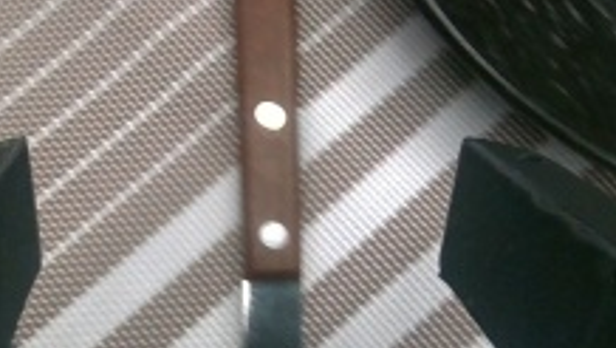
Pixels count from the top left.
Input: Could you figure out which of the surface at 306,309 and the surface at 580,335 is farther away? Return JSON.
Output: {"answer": "surface at 306,309"}
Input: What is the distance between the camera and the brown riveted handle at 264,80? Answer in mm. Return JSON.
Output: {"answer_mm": 150}
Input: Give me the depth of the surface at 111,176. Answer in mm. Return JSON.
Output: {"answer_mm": 144}
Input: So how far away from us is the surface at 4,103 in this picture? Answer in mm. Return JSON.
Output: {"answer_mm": 145}
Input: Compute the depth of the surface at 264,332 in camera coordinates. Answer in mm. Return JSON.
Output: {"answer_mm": 137}
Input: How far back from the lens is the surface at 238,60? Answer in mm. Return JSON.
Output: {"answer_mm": 152}
